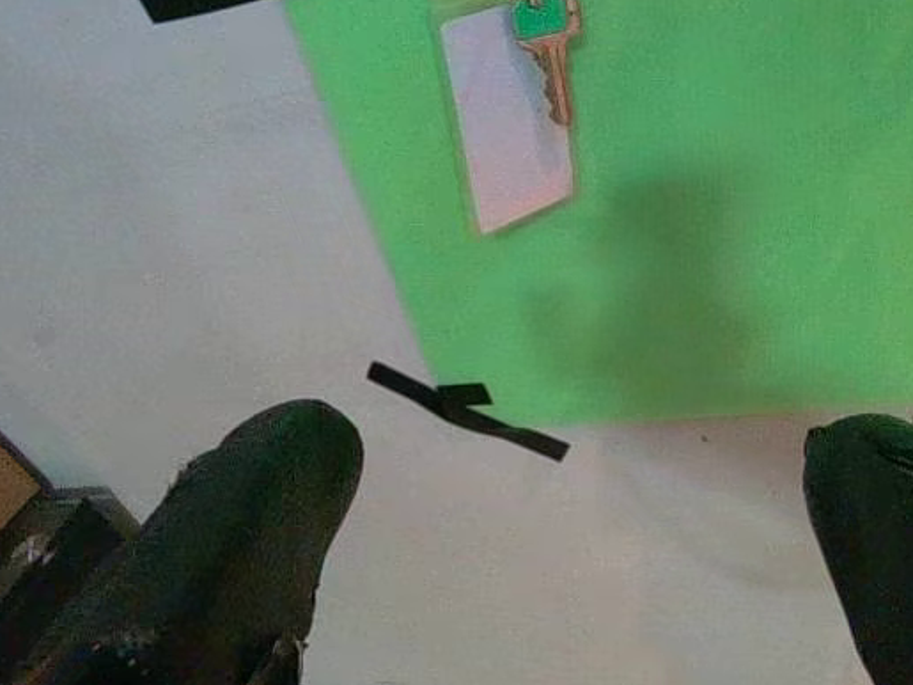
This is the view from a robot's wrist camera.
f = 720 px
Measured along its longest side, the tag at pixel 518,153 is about 7.5 cm.
